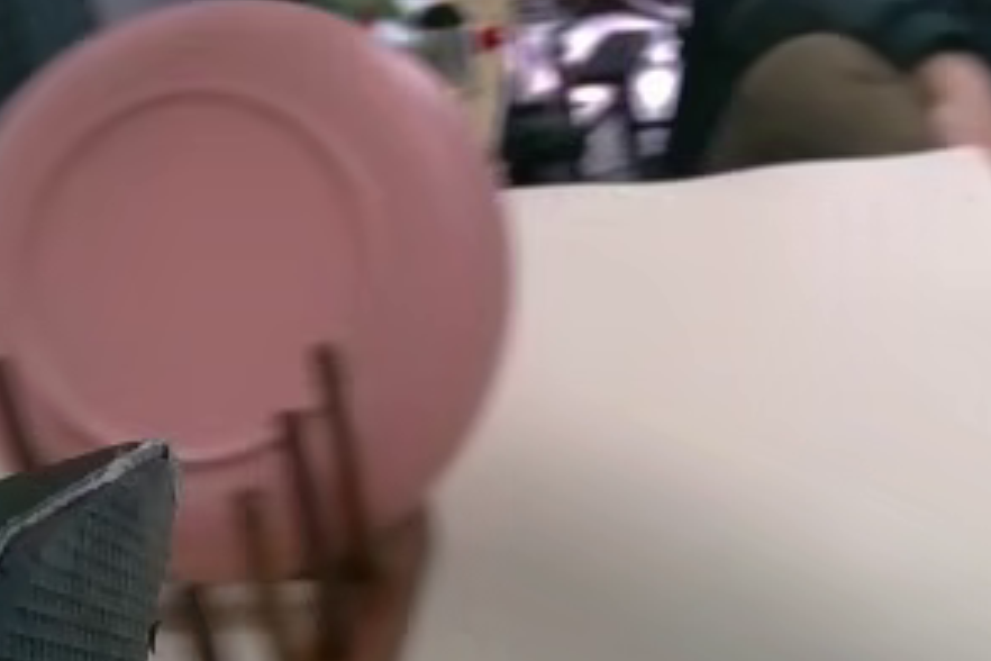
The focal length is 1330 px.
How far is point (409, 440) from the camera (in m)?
0.358
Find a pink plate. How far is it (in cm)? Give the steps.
Pixel: (234, 187)
Edges: (11, 109), (463, 439)
Apparent size = √((463 − 11)² + (439 − 109)²) = 560 px
True size ≈ 14.7 cm
Depth = focal length × true size / apparent size = 1330 × 14.7 / 560 = 34.9 cm
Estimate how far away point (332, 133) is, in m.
0.341
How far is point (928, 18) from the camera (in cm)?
92.1
